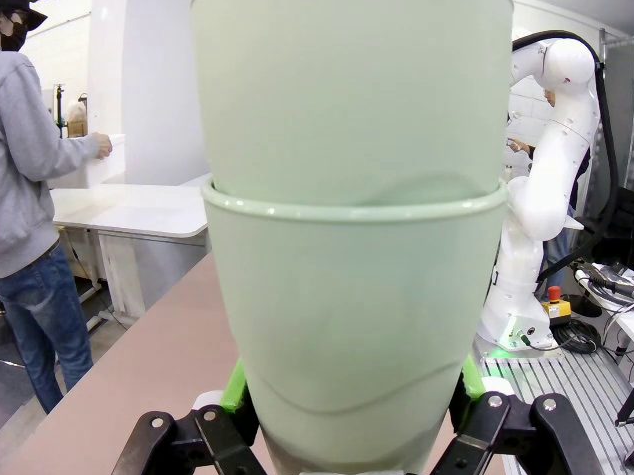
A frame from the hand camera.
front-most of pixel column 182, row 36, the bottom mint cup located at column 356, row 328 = the bottom mint cup located at column 356, row 328
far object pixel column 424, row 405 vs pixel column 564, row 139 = pixel column 564, row 139
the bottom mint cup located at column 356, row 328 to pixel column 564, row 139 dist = 79 centimetres
